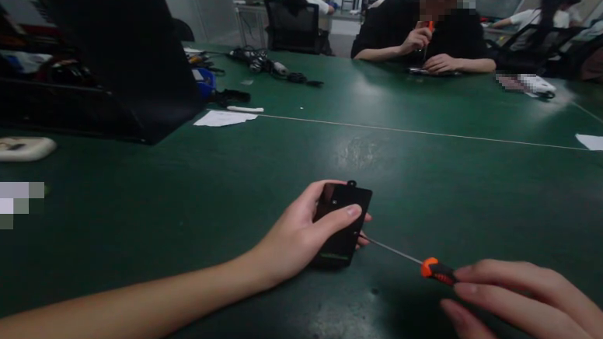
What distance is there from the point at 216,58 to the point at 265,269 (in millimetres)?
874

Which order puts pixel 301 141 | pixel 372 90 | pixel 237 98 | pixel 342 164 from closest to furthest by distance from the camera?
pixel 342 164 → pixel 301 141 → pixel 237 98 → pixel 372 90

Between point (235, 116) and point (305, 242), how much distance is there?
422 millimetres

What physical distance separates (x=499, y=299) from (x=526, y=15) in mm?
3018

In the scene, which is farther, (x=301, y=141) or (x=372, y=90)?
(x=372, y=90)

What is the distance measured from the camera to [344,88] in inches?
26.70

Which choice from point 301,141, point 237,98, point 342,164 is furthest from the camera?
point 237,98

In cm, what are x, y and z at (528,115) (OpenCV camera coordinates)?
(60.3, -18.9, 55.4)

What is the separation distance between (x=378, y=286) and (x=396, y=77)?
82.4 centimetres

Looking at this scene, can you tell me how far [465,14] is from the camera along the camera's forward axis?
79.7 cm

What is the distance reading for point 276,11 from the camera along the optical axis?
6.507ft

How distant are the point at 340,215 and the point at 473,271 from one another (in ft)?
0.387

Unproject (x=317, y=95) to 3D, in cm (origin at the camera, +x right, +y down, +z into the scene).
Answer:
(4.4, -26.3, 63.8)

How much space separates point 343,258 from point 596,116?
88.6 cm

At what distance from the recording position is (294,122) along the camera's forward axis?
0.527 m

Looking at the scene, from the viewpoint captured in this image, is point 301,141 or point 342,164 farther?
point 301,141

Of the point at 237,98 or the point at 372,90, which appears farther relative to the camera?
the point at 372,90

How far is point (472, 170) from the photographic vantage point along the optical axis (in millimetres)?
383

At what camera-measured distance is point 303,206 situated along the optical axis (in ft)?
0.861

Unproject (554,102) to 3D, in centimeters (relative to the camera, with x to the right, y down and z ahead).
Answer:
(77.7, -26.9, 62.4)

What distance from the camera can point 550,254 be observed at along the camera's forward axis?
0.265 meters

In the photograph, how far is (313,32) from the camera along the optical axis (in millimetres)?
2044

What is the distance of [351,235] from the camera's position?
25.0 cm
